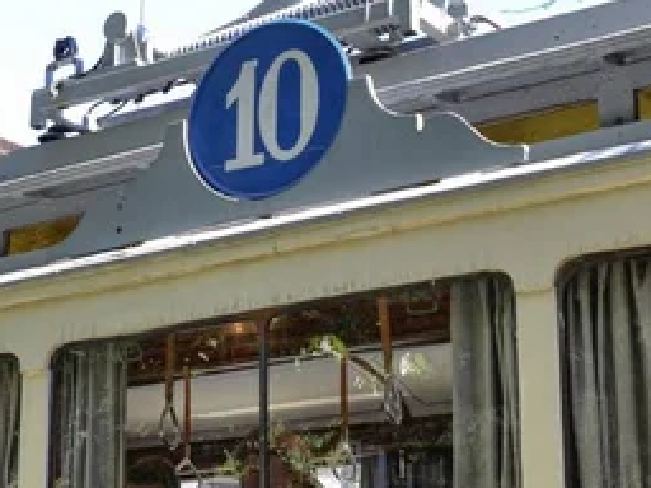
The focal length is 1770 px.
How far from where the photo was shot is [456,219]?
3.90 metres

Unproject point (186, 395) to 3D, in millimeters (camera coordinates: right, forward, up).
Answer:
(-352, 4492, -385)

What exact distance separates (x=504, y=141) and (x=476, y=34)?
563 mm

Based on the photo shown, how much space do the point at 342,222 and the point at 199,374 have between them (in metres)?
0.63

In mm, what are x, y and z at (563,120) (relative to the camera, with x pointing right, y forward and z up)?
(562, 4250, 291)

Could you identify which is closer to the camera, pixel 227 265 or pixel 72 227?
pixel 227 265

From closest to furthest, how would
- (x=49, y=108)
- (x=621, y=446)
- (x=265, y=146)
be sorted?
(x=621, y=446) < (x=265, y=146) < (x=49, y=108)

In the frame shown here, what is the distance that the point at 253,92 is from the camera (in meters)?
4.50

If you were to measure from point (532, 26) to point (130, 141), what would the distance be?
125 cm

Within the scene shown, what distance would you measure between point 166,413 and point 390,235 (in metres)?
0.86

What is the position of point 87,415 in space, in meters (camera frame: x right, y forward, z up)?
(-0.61, 4.53, -0.44)

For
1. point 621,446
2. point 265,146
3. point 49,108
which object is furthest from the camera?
point 49,108

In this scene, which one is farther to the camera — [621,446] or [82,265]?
[82,265]

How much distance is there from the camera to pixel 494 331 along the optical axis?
3869mm

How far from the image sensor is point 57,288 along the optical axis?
457cm

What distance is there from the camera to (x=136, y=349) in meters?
4.47

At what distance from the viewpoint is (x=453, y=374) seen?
3.92 meters

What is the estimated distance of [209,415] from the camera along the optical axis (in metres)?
4.42

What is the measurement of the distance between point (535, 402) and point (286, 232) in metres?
0.76

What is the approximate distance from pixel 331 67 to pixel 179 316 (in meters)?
0.72

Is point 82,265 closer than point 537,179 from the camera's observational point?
No

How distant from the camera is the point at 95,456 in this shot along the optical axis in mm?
4509

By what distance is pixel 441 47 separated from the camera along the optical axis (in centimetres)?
459
